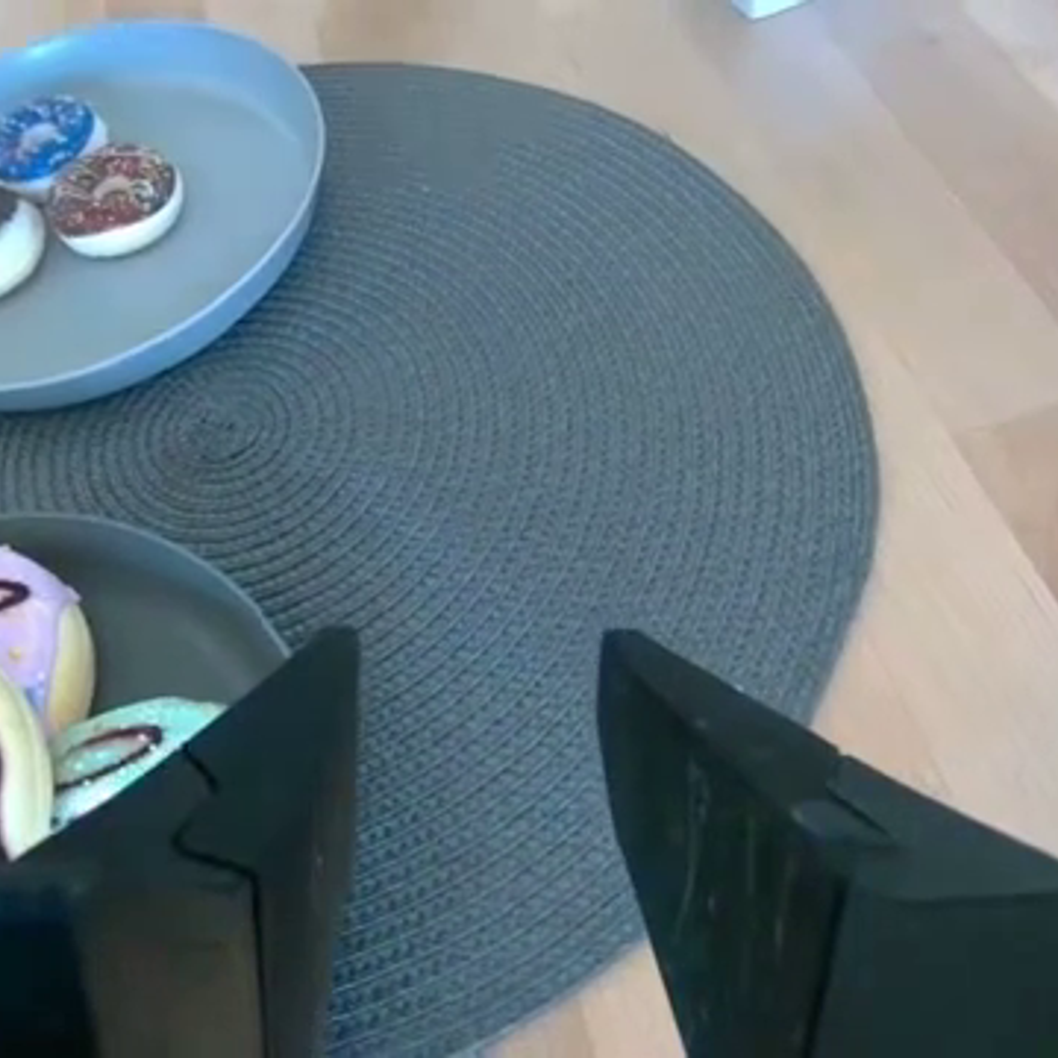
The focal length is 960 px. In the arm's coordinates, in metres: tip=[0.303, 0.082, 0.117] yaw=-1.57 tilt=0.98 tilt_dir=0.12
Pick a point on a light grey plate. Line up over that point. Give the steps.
Light grey plate: pixel (213, 133)
Going straight down, the gripper lands at: (551, 929)
Gap right in the picture ≈ -0.102 m
Gap up in the picture ≈ 0.286 m
Picture right, in the arm's axes = (cos(yaw), sin(yaw)) = (cos(-1.57), sin(-1.57)) = (0.001, -1.000)
Picture up, in the arm's axes = (-sin(yaw), cos(yaw)) = (1.000, 0.001)
Move = gap right * picture right + gap up * picture up = -0.102 * (0.001, -1.000) + 0.286 * (1.000, 0.001) = (0.286, 0.102) m
New position = tip + move = (0.303, 0.082) + (0.286, 0.102) = (0.589, 0.184) m
Distance to move = sqrt(0.286^2 + 0.102^2) = 0.304 m
Lined up before the move (within 0.02 m)? 0.304 >= 0.02, so no
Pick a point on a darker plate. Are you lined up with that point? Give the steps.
Darker plate: pixel (171, 601)
Going straight down, the gripper lands at: (551, 929)
Gap right in the picture ≈ -0.093 m
Gap up in the picture ≈ 0.085 m
Picture right, in the arm's axes = (cos(yaw), sin(yaw)) = (cos(-1.57), sin(-1.57)) = (0.001, -1.000)
Picture up, in the arm's axes = (-sin(yaw), cos(yaw)) = (1.000, 0.001)
Move = gap right * picture right + gap up * picture up = -0.093 * (0.001, -1.000) + 0.085 * (1.000, 0.001) = (0.085, 0.093) m
New position = tip + move = (0.303, 0.082) + (0.085, 0.093) = (0.388, 0.175) m
Distance to move = sqrt(0.085^2 + 0.093^2) = 0.126 m
Lined up (within 0.02 m)? 0.126 >= 0.02, so no
